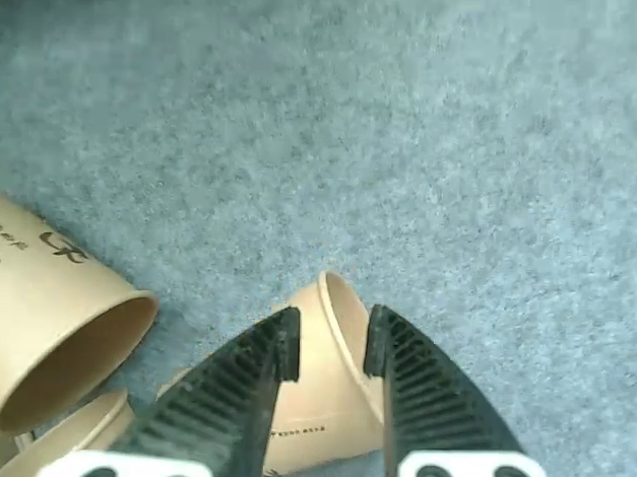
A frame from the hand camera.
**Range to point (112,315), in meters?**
~0.218 meters.

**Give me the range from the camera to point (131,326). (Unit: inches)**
~8.6 inches.

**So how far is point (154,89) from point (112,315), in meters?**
~0.106 meters.

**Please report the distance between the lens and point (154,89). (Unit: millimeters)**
~212 millimeters.

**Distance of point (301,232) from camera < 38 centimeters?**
Yes.

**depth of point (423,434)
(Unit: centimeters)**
~8.3 centimeters.

